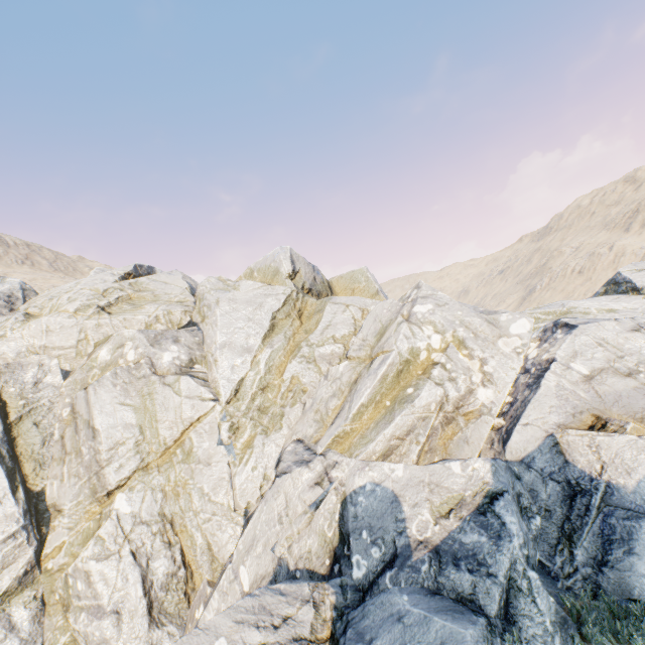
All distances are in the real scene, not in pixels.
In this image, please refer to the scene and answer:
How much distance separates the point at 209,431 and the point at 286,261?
1062 centimetres

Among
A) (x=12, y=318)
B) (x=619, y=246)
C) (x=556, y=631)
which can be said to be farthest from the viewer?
(x=619, y=246)

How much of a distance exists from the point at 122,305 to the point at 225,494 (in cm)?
1463

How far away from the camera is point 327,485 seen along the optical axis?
948 centimetres

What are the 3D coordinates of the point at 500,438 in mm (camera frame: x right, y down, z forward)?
(4912, 3215, 8906)

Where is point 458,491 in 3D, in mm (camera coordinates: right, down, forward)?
(3074, 3828, 7312)

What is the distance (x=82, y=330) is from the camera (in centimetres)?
1869

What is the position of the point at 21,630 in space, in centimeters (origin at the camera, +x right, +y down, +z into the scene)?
(-1175, 1202, 1259)

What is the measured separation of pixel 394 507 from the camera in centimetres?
778

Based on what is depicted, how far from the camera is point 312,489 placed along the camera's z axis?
9.64 metres

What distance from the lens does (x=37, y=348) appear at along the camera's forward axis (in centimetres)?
1831

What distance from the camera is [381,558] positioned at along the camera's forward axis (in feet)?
23.3

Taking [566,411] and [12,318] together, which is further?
[12,318]

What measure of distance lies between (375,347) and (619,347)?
7375 millimetres

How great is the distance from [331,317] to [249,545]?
10513mm

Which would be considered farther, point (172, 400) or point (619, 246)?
point (619, 246)

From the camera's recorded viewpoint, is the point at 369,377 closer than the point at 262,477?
Yes

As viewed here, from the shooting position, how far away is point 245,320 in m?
17.1

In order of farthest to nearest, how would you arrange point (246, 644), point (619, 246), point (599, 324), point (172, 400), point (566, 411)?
1. point (619, 246)
2. point (172, 400)
3. point (599, 324)
4. point (566, 411)
5. point (246, 644)

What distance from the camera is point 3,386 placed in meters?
17.1

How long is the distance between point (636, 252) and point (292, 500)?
80.0m

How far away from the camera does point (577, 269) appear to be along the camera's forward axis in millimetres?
69562

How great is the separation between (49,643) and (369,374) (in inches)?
638
